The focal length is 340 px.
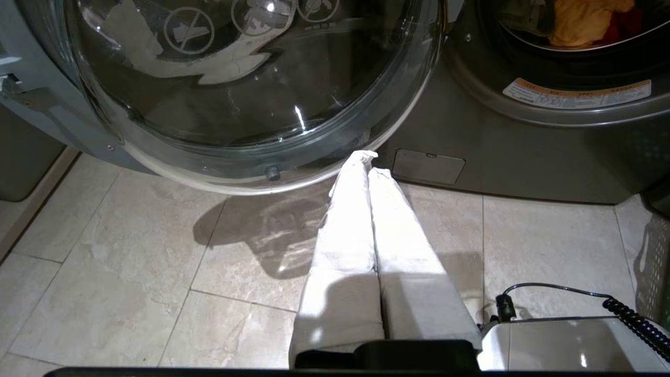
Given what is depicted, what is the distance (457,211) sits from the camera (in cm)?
88.7

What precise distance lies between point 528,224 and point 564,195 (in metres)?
0.117

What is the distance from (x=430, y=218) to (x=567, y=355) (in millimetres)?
437

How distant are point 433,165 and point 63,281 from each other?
0.937 metres

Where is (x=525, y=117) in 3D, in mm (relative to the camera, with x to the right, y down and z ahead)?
(370, -148, 652)

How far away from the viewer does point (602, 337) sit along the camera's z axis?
1.624ft

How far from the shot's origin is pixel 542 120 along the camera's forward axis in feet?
2.138

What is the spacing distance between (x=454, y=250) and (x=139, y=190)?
85.4 cm

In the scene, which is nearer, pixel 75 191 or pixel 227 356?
pixel 227 356

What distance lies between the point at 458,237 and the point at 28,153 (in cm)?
109.9

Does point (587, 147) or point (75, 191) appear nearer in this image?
point (587, 147)

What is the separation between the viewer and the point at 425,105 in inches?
26.40

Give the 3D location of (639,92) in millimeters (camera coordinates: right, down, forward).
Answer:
(547, -182, 602)

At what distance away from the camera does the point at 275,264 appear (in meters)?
0.829

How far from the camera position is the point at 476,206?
0.894 metres

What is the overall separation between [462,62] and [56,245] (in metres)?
1.037

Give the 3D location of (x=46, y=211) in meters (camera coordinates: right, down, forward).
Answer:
(-0.771, 0.046, 0.913)

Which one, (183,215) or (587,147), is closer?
(587,147)

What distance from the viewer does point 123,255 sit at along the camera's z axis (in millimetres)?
847

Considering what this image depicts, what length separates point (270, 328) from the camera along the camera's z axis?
752 mm

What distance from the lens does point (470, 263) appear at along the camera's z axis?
81.6cm
